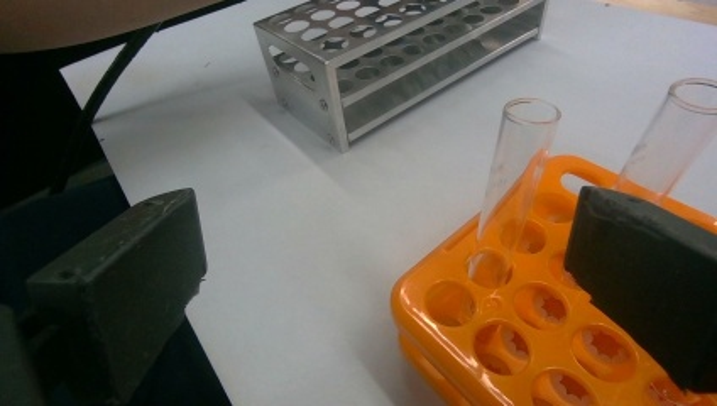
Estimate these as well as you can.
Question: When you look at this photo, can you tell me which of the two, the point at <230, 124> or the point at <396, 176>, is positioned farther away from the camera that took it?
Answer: the point at <230, 124>

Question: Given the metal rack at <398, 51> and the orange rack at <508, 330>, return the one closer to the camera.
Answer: the orange rack

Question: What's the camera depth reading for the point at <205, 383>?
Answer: 7 inches

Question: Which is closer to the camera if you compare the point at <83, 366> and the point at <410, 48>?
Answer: the point at <83, 366>

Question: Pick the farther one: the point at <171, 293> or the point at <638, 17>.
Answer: the point at <638, 17>

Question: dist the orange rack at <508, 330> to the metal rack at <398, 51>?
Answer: 8 inches

